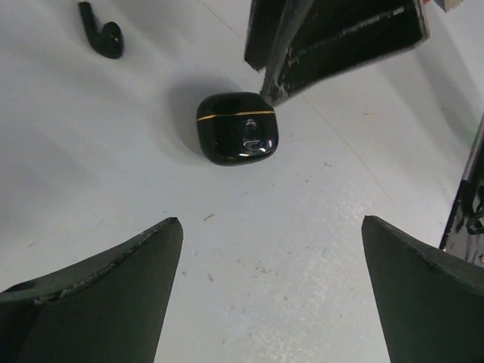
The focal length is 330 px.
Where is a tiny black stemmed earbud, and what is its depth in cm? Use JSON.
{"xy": [105, 39], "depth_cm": 16.6}
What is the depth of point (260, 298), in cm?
22.3
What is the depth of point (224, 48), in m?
0.217
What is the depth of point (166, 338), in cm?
18.5
